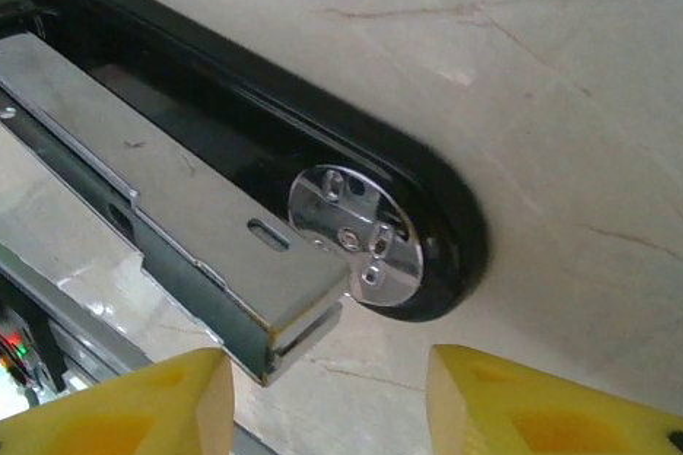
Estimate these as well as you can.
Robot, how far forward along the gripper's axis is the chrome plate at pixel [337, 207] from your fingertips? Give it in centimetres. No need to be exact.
2 centimetres.
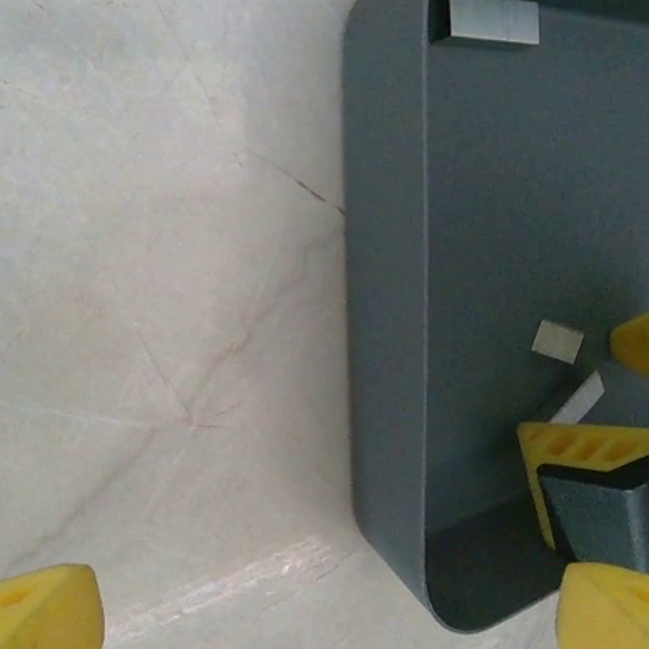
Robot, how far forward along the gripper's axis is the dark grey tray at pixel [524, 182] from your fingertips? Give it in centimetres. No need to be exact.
15 centimetres.
